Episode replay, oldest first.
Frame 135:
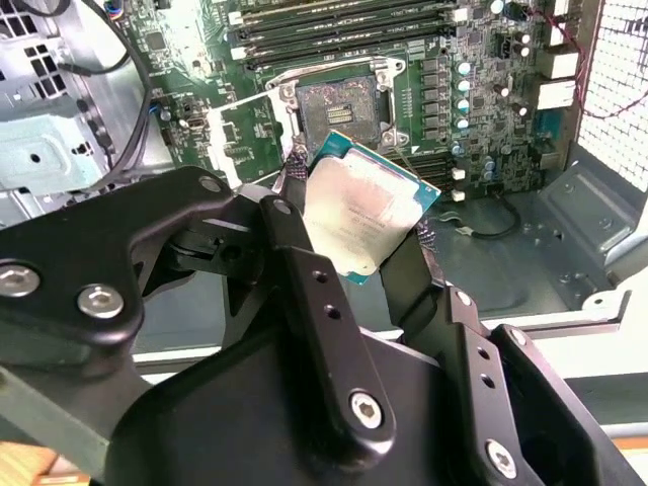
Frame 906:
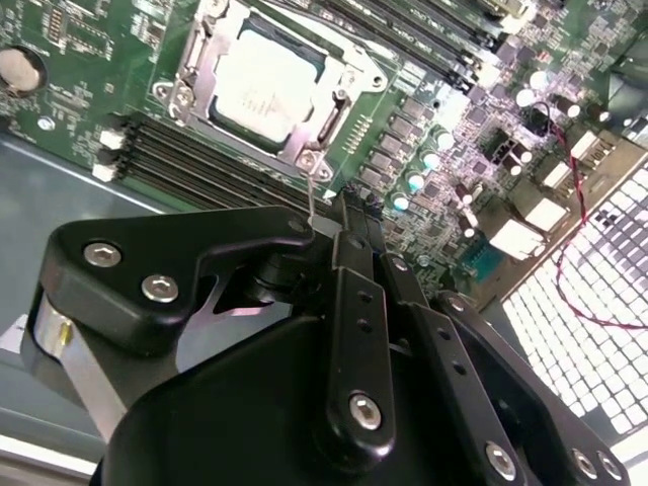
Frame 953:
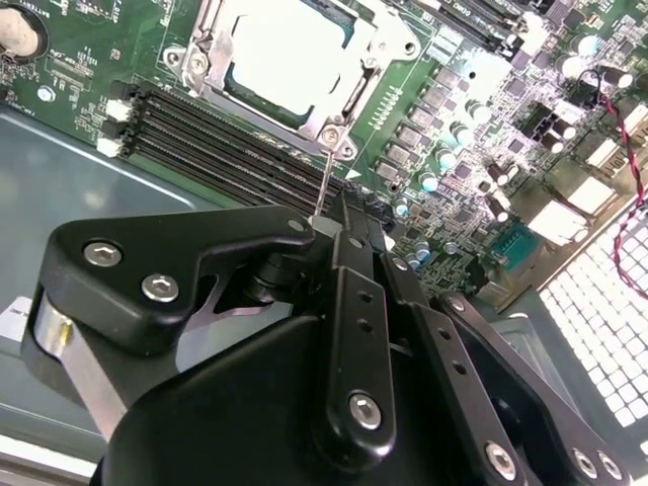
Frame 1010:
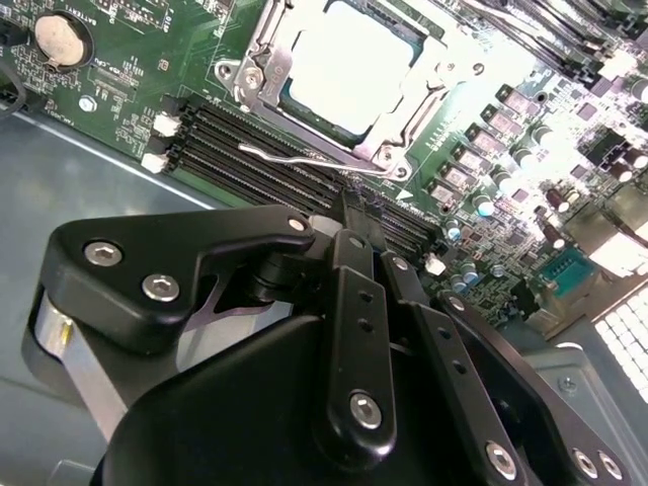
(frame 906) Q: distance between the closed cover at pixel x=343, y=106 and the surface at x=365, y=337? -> 15.0 centimeters.
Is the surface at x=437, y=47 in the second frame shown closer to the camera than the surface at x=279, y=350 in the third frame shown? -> No.
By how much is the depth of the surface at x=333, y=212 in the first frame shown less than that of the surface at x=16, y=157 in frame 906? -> 6.8 centimeters.
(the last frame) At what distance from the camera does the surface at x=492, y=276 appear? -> 23.1 centimeters.
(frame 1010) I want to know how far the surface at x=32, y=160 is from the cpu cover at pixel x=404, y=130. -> 16.6 centimeters.
